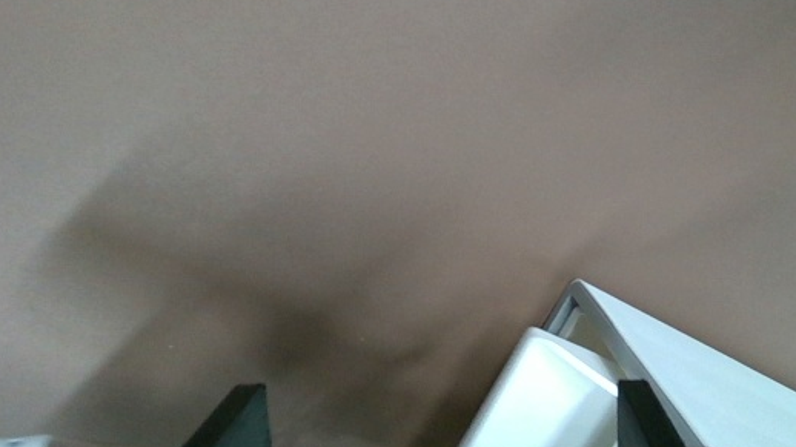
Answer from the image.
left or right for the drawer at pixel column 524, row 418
right
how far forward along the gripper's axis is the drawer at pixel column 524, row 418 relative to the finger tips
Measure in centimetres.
18.9
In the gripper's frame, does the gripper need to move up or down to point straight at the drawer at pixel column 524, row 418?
down
